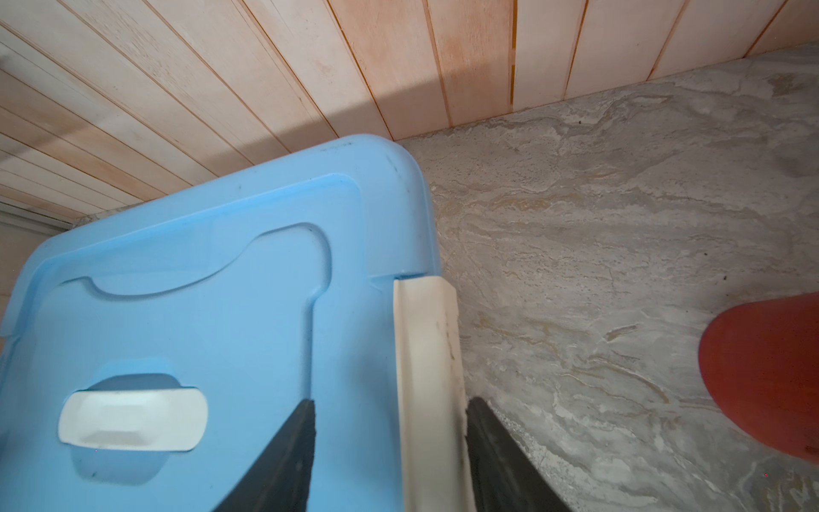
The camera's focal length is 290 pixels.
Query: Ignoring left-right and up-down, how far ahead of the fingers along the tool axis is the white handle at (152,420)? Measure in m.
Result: Around 0.028 m.
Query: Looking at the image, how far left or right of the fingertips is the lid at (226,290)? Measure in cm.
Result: Left by 8.2 cm.
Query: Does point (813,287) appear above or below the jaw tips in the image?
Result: Above.
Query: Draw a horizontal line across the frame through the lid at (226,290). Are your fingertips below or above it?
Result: Below.
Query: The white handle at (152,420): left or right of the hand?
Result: Left.
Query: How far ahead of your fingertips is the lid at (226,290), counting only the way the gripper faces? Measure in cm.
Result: Around 6.2 cm.
